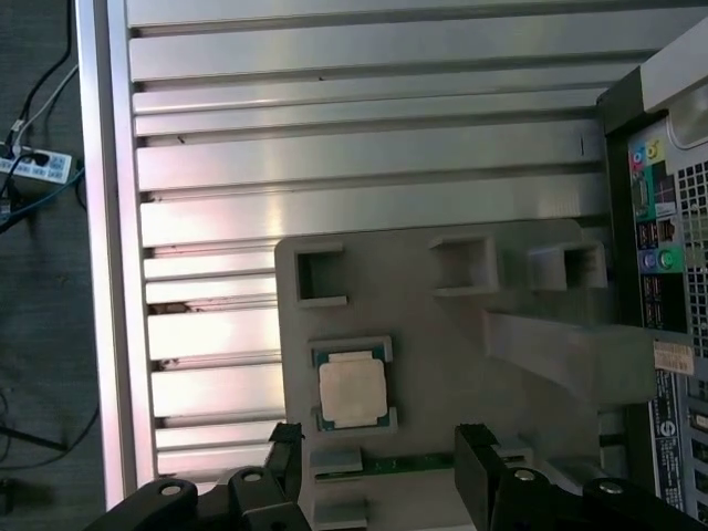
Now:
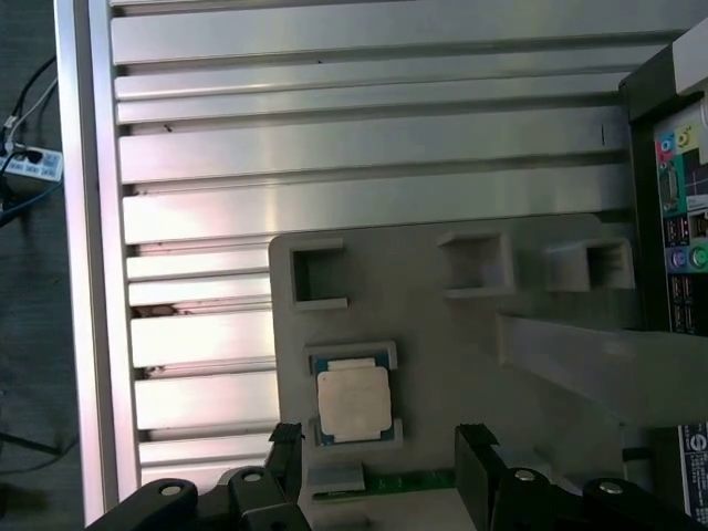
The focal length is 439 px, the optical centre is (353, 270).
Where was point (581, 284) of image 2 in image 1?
[559, 284]
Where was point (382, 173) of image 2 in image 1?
[378, 181]
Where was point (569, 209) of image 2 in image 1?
[551, 214]
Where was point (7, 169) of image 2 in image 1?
[15, 172]
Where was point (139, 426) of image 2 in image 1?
[156, 414]
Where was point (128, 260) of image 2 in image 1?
[145, 261]
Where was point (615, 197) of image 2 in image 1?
[593, 204]
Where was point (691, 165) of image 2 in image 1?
[659, 176]
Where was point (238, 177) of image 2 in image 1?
[246, 185]
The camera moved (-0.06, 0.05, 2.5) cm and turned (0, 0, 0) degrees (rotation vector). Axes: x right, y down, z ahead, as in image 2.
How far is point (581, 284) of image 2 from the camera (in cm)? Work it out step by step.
Match in image 1: (559, 284)
Lens distortion: small
Without the rotation = (559, 284) rotated by (0, 0, 0) degrees = (559, 284)
Shift in x = 559 - 581 = -22 px
Pixels from centre = 559 - 353 = 206 px
Depth = (focal length * move right - pixels from centre * move ahead) / shift = (439 * (-0.06) - 206 * 2.5) / (-22) = (-26.34 - 515) / (-22) = -541.34 / (-22) = 24.6 cm
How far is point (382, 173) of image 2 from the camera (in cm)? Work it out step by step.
Match in image 1: (378, 181)
Lens distortion: small
Without the rotation = (378, 181) rotated by (0, 0, 0) degrees = (378, 181)
Shift in y = 181 - 173 = 8 px, too small to triangulate
Estimated depth ≈ 28.9 cm
